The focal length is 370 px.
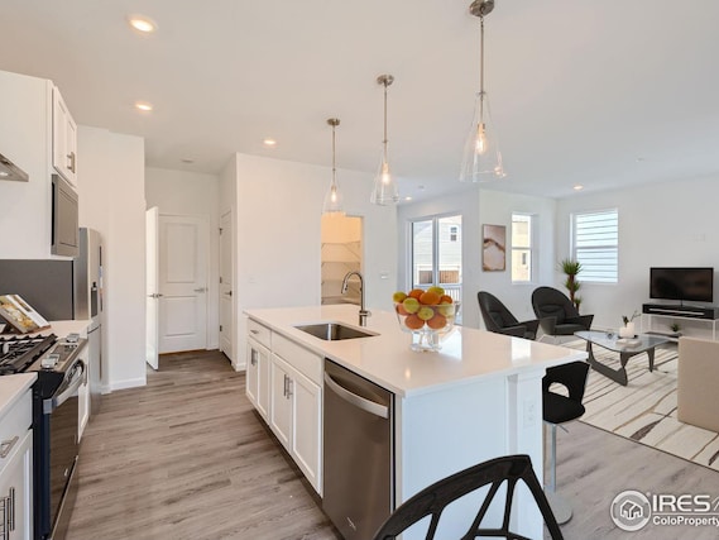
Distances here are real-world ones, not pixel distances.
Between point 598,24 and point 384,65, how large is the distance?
4.19 feet

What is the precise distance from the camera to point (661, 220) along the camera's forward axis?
614 cm

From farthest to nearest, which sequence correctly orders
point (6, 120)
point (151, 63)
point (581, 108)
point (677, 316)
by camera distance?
point (677, 316) > point (581, 108) > point (151, 63) > point (6, 120)

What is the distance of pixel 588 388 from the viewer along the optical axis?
3800mm

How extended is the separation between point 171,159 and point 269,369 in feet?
11.7

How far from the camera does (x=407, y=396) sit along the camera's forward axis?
123 centimetres

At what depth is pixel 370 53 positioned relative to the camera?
7.93 ft

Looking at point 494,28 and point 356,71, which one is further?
point 356,71

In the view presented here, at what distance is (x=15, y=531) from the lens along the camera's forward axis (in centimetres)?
125

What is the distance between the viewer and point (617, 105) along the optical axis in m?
3.20

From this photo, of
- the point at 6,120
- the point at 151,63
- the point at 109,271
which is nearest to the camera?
the point at 6,120

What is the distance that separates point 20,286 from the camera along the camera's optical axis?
2639 millimetres

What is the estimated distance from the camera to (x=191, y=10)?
2.02 metres

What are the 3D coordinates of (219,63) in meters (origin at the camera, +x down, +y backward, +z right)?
(-1.42, -2.55, -0.97)

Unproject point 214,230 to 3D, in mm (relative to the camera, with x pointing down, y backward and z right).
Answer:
(-589, -5578, -2192)

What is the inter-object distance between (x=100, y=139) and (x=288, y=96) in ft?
7.22

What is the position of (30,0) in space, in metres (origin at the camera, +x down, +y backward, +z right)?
(-1.41, -1.95, -1.73)

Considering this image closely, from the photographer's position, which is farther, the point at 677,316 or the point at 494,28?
the point at 677,316

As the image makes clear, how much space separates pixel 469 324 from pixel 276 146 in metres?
4.61

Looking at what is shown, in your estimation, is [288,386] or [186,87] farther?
[186,87]

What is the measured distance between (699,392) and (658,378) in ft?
4.68

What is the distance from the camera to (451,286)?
7.94 meters

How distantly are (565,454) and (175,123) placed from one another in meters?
4.32
